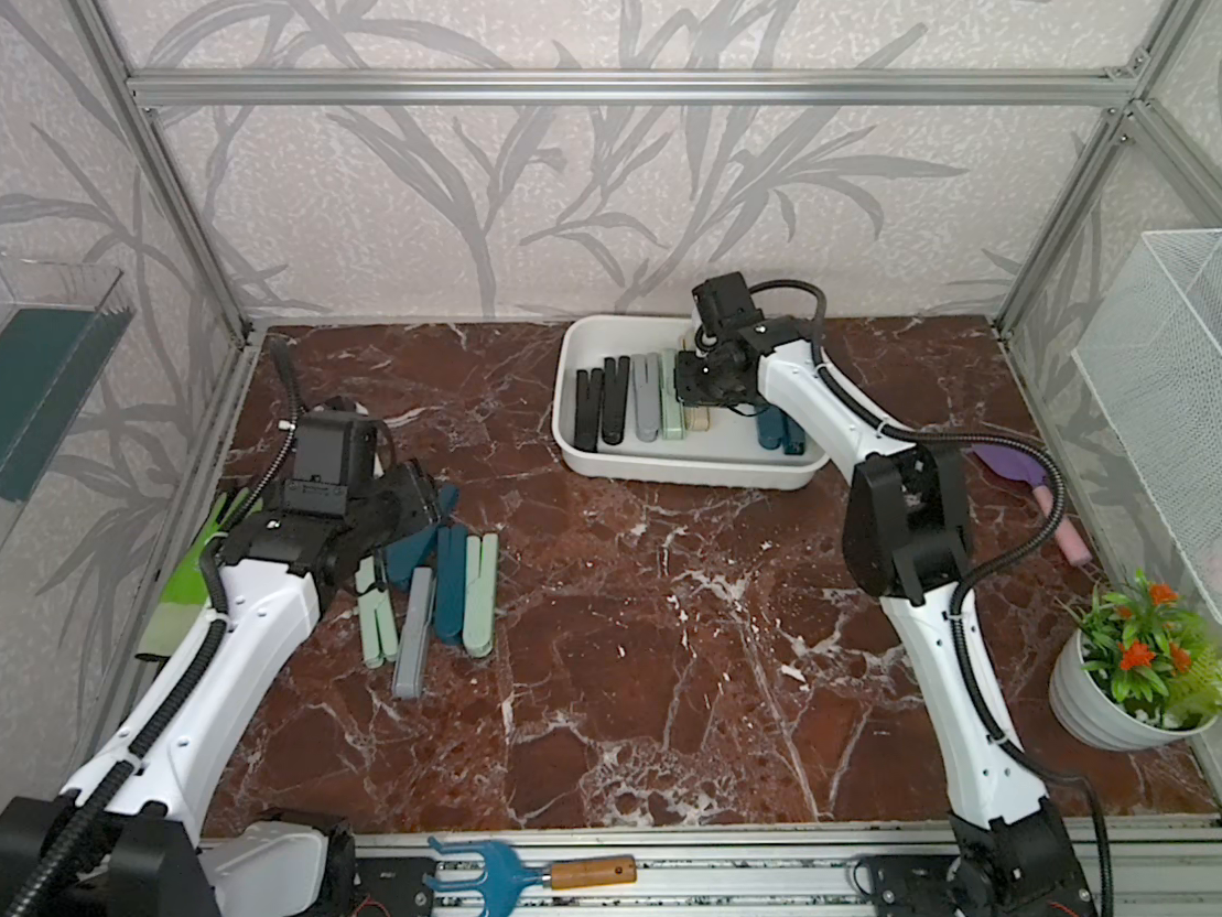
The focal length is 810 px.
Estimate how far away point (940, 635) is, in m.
0.675
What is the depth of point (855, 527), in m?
0.693
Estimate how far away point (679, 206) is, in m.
1.126
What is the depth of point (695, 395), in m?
0.999
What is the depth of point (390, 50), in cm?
94.6
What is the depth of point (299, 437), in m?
0.634
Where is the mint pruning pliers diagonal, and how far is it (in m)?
(673, 419), 1.078 m
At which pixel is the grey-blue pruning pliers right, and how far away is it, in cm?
(647, 373), 113.7 cm
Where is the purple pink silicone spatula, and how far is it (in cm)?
(1007, 463), 104.8 cm
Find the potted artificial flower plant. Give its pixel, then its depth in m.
(1137, 670), 0.741 m
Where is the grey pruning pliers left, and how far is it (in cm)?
(409, 671), 86.5 cm
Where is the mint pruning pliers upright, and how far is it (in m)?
(483, 556), 0.957 m
